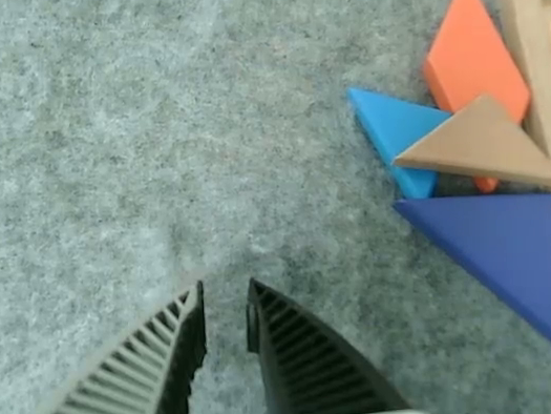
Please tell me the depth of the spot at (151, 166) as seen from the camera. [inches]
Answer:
6.3 in.
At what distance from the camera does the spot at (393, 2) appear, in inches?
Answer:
6.9 in.
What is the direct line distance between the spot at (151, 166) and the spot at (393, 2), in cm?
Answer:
10.4 cm.
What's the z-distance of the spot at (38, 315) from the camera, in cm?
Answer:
14.7 cm.
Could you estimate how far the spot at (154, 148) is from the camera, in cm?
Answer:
16.2 cm.
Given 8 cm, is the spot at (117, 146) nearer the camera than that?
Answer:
No.
